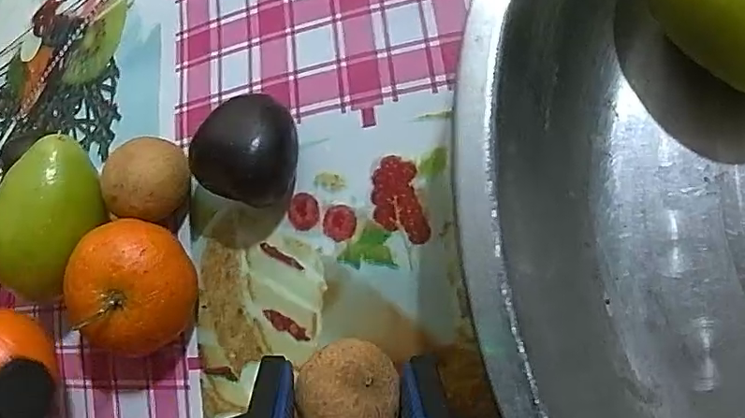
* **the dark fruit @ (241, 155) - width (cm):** 2.6
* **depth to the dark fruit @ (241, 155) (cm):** 13.7
